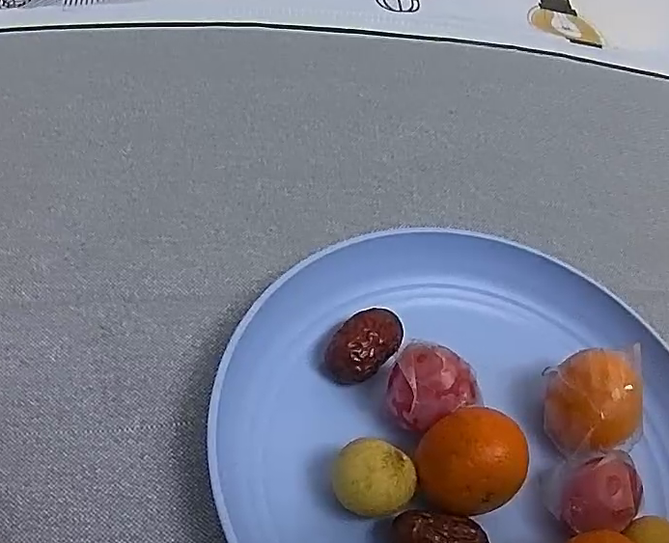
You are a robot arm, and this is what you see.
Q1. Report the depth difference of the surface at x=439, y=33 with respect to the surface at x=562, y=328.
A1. 16.8 cm

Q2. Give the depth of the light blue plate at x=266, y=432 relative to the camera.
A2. 24.1 cm

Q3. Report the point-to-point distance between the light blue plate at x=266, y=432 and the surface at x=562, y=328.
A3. 13.7 cm

